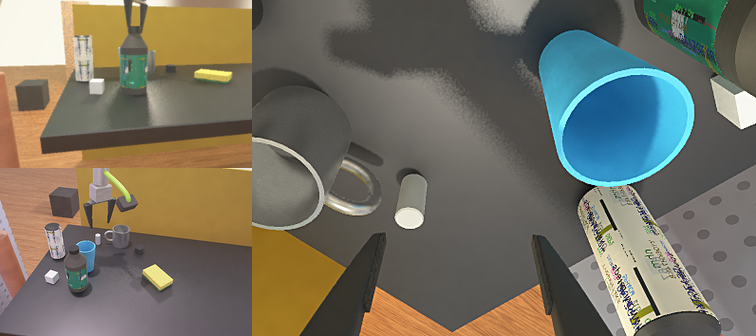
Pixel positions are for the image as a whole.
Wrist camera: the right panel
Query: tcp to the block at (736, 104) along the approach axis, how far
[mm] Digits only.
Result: 113
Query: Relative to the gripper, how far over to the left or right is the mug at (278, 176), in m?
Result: left 0.140
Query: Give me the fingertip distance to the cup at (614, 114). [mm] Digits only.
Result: 136
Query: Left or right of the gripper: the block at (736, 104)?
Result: right
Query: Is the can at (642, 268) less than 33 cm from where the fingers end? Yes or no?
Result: Yes
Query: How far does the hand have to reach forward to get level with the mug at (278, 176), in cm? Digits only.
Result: 11.4
